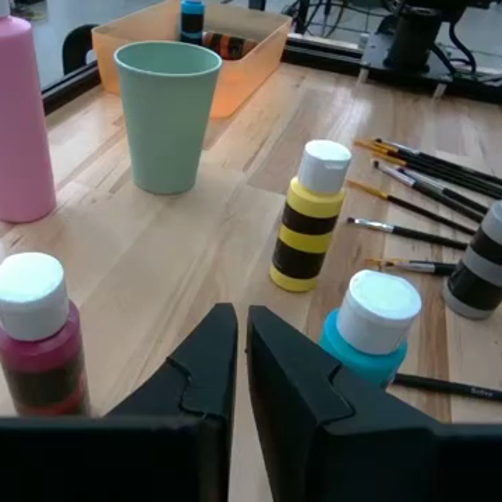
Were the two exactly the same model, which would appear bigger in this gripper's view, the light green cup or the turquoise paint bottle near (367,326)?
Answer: the turquoise paint bottle
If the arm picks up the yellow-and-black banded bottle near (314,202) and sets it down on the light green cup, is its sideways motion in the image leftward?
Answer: yes
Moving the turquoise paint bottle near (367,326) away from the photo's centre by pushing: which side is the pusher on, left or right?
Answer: left
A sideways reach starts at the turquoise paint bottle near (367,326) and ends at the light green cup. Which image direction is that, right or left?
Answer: left
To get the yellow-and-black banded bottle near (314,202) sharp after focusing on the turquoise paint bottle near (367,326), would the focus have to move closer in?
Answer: no
